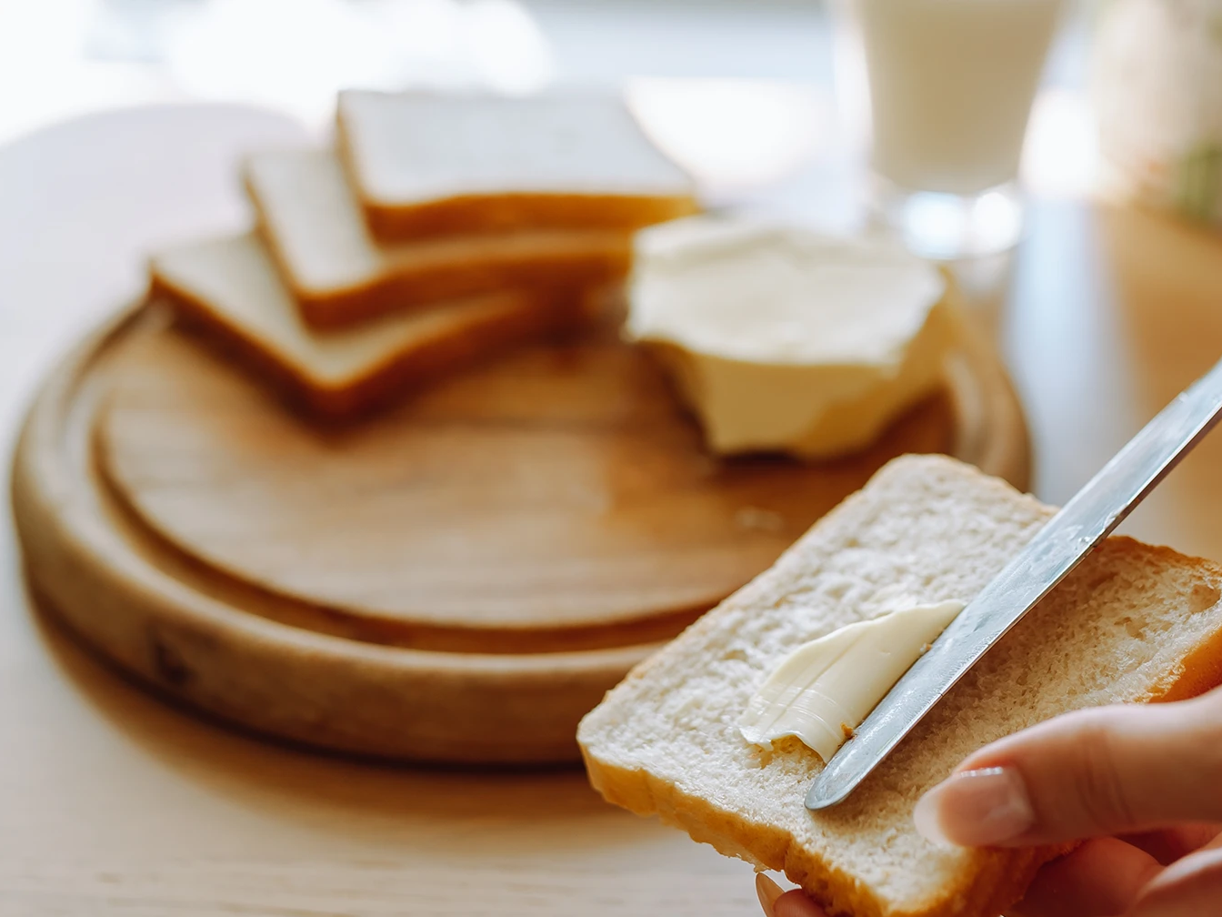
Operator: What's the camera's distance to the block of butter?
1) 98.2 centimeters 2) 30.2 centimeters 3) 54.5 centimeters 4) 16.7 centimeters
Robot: 3
